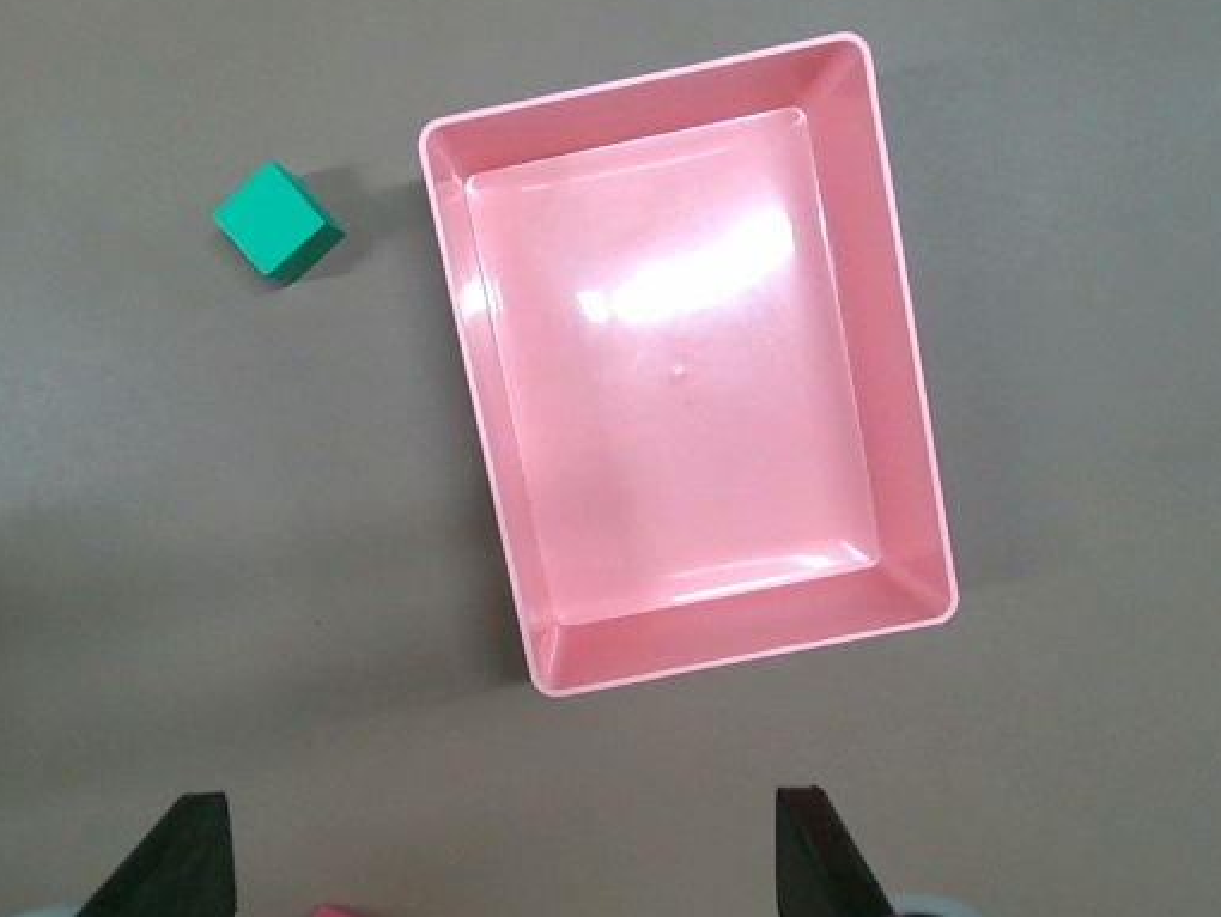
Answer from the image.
The green cube is approximately 2.4 inches in width.
The camera is separated from the green cube by 21.3 inches.
